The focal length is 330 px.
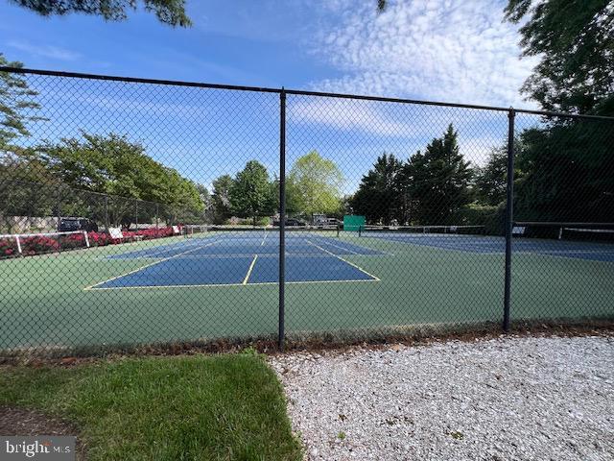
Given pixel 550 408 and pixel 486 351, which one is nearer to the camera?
pixel 550 408

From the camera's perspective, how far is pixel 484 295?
6844 millimetres

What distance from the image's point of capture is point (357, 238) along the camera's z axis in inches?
1063

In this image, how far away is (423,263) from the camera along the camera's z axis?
38.8 ft

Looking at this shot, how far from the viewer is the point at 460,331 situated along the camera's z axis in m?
4.15

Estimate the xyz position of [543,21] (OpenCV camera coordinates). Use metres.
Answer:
(9.70, -8.56, 13.45)

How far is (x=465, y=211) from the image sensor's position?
108ft

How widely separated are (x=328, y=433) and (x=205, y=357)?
1540 mm

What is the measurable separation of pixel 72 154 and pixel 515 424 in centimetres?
2949

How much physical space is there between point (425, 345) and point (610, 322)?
117 inches

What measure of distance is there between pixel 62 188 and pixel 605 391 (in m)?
15.6

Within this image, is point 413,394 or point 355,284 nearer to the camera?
point 413,394

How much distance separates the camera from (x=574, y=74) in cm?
1534

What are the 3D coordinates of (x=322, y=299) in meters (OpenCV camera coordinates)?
(0.30, 1.32, 6.29)

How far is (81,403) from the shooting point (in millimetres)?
2377

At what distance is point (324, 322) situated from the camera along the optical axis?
16.0 feet

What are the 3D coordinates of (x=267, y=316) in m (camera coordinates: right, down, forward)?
(-0.62, 1.35, 5.14)

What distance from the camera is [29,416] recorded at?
2275 millimetres

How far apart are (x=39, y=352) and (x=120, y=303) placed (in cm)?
261

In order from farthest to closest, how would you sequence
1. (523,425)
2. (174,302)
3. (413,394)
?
1. (174,302)
2. (413,394)
3. (523,425)

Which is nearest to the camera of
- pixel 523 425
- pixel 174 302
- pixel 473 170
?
pixel 523 425

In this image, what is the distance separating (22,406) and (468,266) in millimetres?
11469

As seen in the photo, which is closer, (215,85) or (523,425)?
(523,425)
